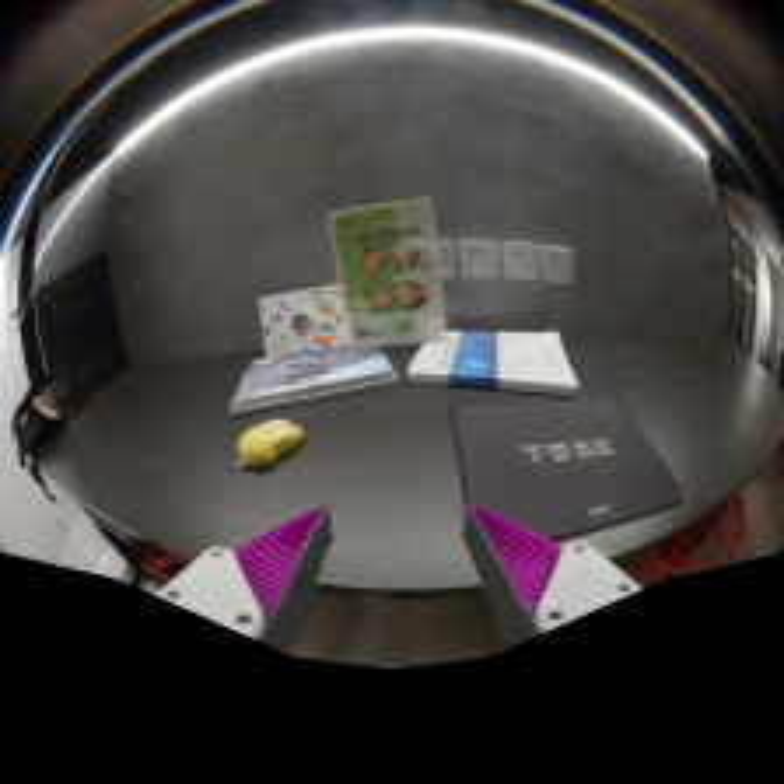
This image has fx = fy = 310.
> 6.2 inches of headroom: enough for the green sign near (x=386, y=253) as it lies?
No.
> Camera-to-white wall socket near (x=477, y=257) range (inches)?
25
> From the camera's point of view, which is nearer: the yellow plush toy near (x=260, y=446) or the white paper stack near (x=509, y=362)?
yellow plush toy
